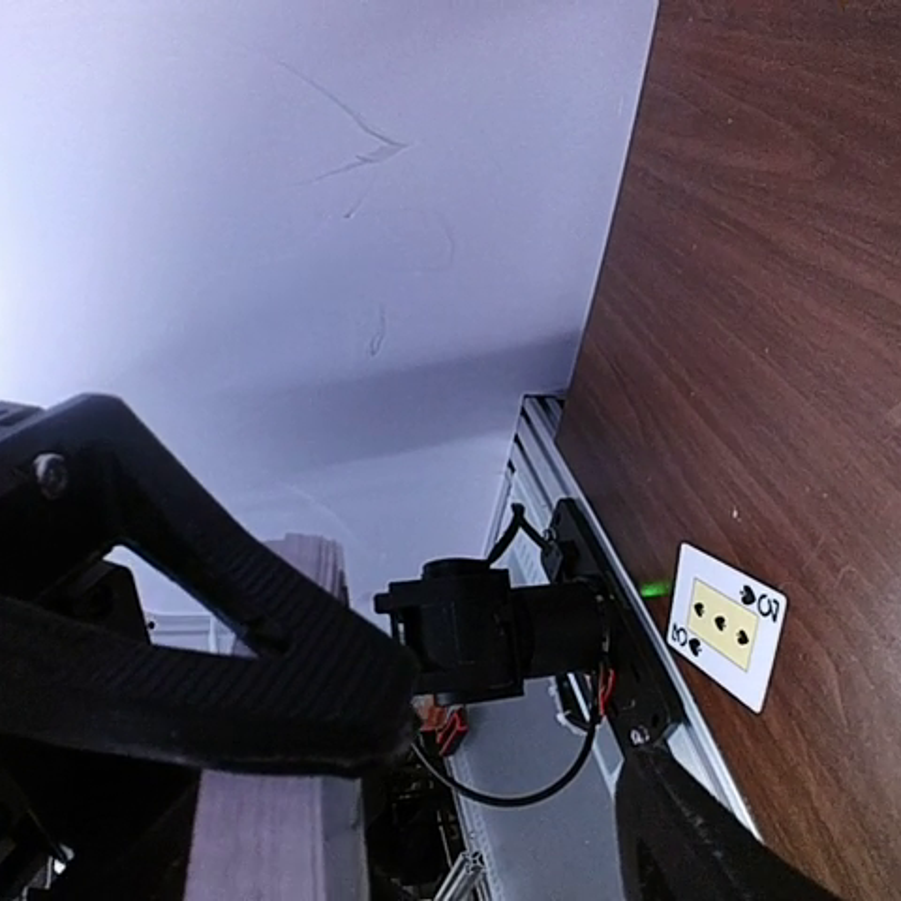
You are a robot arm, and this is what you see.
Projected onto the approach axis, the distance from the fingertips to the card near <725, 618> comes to 6.9 inches.
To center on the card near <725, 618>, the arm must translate right.
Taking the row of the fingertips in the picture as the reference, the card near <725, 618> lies above it.
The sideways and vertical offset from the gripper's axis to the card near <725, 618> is 5.7 inches to the right and 4.5 inches down.
